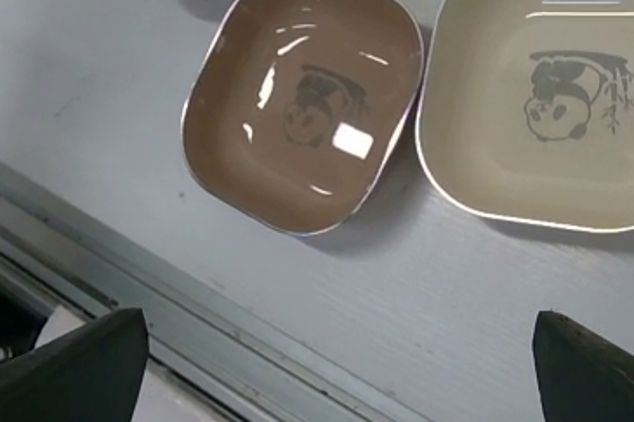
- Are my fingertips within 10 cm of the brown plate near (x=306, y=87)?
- no
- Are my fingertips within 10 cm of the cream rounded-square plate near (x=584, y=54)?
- no
